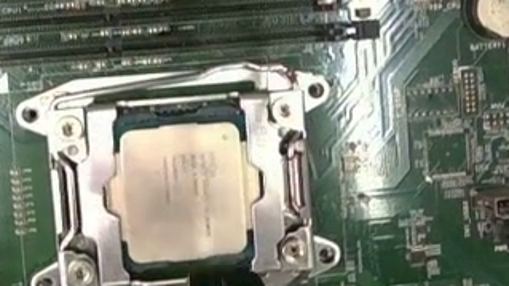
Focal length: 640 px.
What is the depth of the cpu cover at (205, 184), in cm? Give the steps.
Physical span ≈ 8.2 cm
Endpoints: (55, 198), (307, 175)
Apparent span = √((307 − 55)² + (198 − 175)²) = 253 px
Depth = focal length × physical span / apparent span = 640 × 8.2 / 253 = 20.7 cm
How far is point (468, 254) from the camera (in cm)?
21.9
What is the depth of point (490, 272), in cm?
22.0
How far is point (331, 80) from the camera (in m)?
0.21
